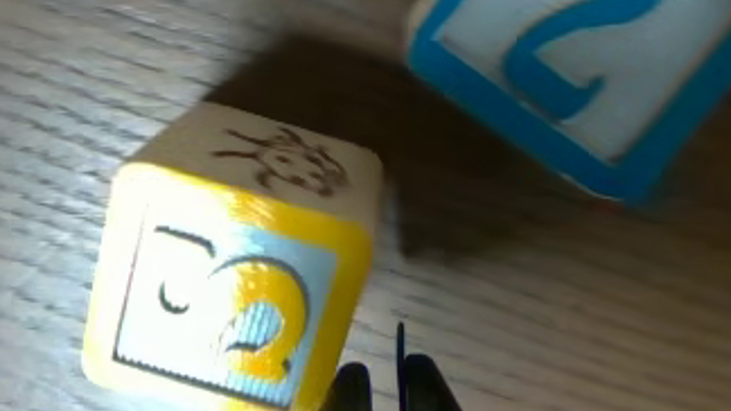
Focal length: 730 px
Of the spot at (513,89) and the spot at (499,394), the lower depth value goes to the spot at (513,89).
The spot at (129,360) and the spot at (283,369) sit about 0.019 m from each other.
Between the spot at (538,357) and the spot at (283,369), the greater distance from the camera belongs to the spot at (538,357).
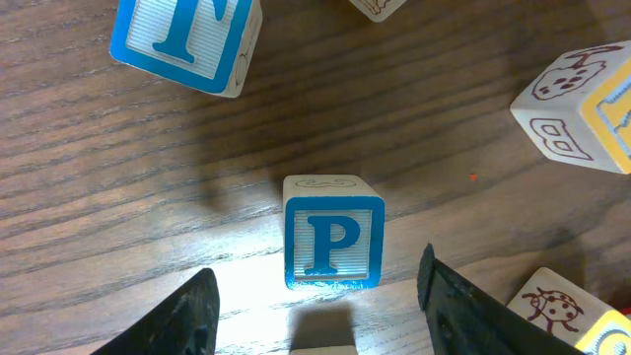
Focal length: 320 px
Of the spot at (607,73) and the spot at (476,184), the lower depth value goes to the spot at (607,73).
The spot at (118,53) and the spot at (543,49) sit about 0.141 m from each other.
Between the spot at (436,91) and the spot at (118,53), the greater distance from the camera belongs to the spot at (436,91).
